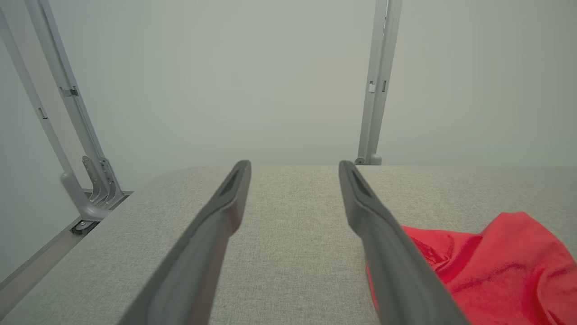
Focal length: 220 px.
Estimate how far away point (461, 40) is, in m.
0.62
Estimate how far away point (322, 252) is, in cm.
27.3
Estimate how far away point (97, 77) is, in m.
0.70
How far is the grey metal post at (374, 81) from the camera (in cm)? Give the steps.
Actual span: about 7.1 cm
Endpoints: (367, 80), (389, 83)
Span in the image = sqrt((389 - 367)^2 + (83 - 80)^2) = 22 px
Distance from the camera = focal length * actual span / span in the image = 220 * 7.1 / 22 = 71.0 cm
